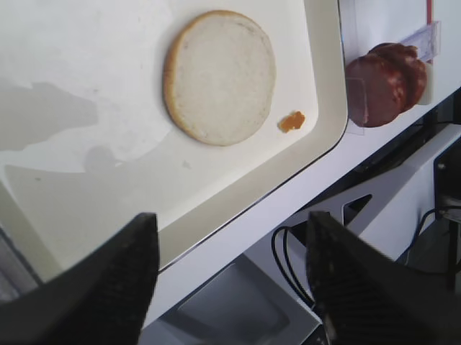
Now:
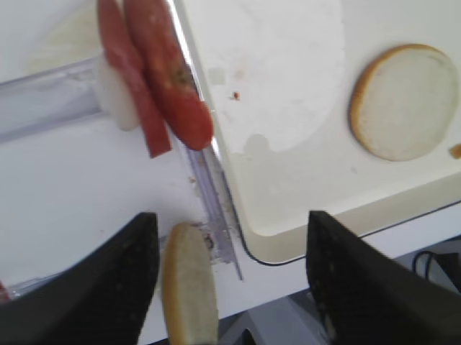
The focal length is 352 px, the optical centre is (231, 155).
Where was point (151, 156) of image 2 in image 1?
out of view
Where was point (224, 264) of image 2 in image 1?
hidden
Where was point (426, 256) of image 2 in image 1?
[283, 231]
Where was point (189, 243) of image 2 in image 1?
out of view
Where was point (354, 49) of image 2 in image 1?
[151, 17]
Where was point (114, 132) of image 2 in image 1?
out of view
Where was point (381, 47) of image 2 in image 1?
[184, 15]
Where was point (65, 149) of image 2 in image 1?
out of view
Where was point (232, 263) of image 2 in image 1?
hidden
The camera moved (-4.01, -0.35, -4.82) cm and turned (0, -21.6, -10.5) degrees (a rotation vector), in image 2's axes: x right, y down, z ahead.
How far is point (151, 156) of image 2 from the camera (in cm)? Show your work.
In image 1: out of view, so can't triangulate
Estimated depth ≈ 19.8 cm
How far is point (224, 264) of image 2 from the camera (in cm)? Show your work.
In image 1: hidden, so can't triangulate
Estimated depth ≈ 29.7 cm
